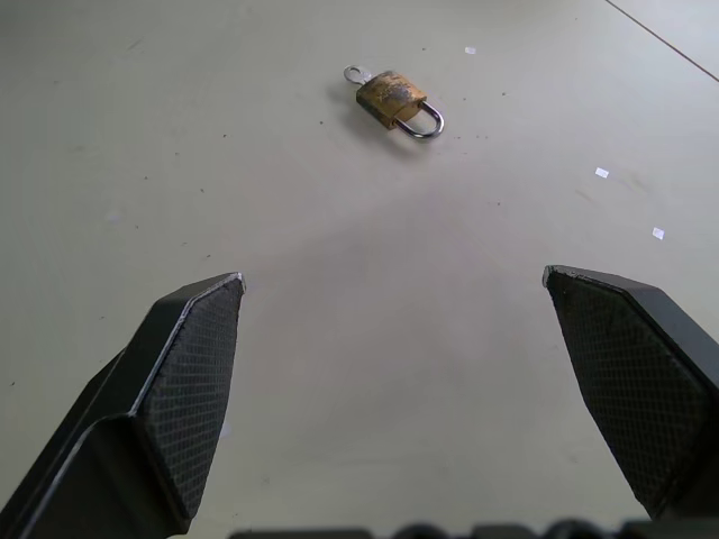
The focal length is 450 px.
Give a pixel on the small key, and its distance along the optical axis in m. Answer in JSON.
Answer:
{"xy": [355, 75], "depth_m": 0.228}

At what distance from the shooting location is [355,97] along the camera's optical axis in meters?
0.218

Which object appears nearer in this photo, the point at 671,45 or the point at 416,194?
the point at 416,194

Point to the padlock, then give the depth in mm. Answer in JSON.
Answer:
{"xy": [394, 97], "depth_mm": 208}

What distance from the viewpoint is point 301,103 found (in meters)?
0.216

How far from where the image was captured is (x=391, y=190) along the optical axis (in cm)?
19.8

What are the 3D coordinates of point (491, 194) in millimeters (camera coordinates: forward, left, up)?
(199, -62, 34)

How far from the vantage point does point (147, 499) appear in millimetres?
63

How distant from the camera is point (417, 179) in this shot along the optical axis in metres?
0.202

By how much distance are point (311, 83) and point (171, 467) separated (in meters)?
0.202

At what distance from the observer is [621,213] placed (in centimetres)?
19.8

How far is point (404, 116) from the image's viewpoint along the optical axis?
8.42 inches

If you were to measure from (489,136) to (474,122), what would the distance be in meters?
0.011

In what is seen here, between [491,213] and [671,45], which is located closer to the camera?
[491,213]

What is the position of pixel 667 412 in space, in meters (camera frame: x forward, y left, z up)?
(0.064, -0.046, -0.021)

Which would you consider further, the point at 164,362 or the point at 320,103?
the point at 320,103

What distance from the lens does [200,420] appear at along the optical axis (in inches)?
2.88

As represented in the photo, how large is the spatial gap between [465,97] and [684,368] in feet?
0.649

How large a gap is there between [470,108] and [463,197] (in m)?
0.058
